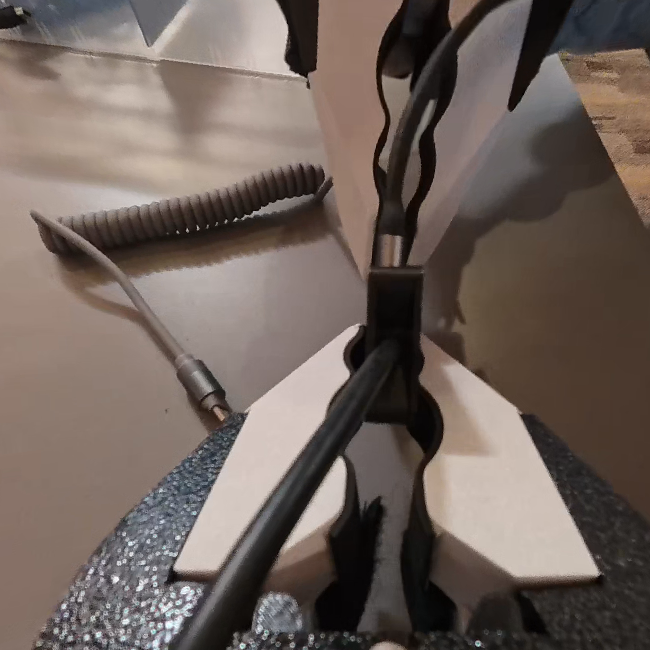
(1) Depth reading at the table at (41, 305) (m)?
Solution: 0.214
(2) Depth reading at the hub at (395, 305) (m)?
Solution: 0.088
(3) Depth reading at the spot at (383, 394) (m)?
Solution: 0.093
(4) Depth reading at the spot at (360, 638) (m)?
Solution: 0.048
